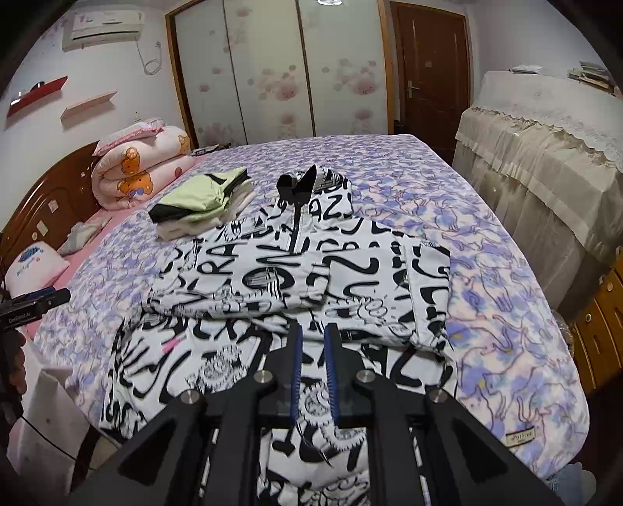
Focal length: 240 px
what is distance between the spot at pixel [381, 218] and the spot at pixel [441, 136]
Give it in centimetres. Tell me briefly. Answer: They're about 249.5 centimetres apart.
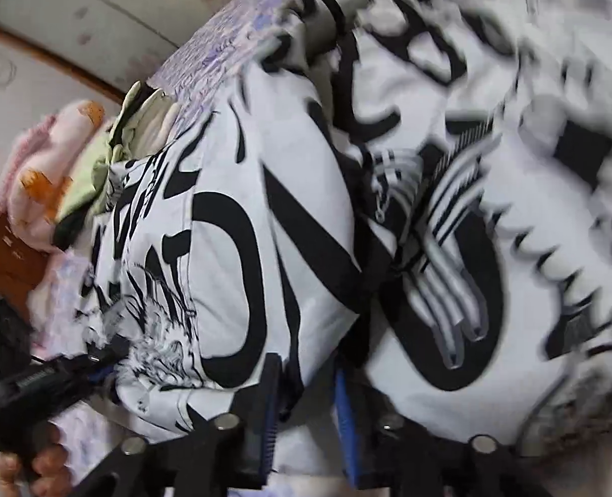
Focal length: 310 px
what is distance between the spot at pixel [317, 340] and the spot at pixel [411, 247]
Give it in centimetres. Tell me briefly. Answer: They're about 5.6 centimetres apart.
